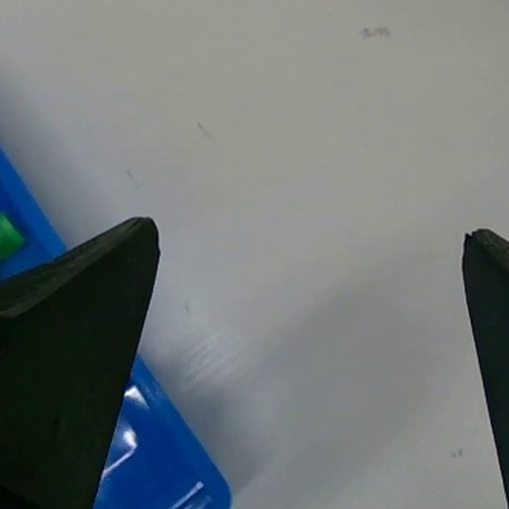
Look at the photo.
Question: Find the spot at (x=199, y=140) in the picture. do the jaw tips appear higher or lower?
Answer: lower

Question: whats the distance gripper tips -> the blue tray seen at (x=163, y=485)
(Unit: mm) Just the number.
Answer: 302

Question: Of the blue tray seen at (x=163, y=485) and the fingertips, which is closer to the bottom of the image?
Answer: the blue tray seen at (x=163, y=485)

